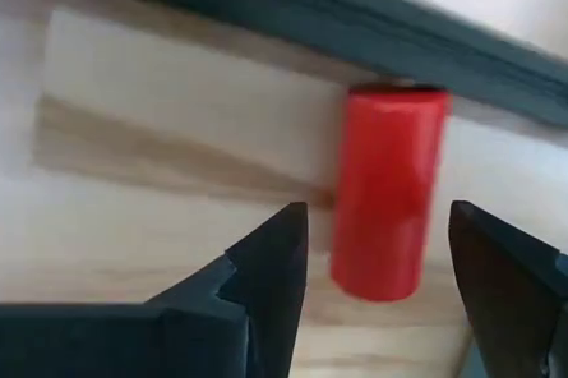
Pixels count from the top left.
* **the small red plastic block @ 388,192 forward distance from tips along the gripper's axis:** 0.3 in.
